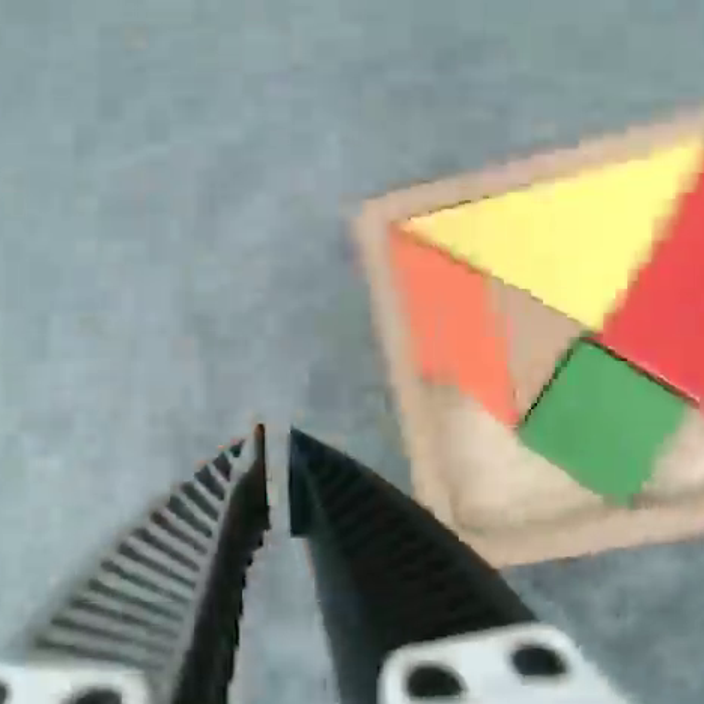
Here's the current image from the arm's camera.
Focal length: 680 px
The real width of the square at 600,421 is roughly 3.2 cm.
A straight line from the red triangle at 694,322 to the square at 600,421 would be 3.5 cm long.
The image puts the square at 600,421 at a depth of 18.1 cm.
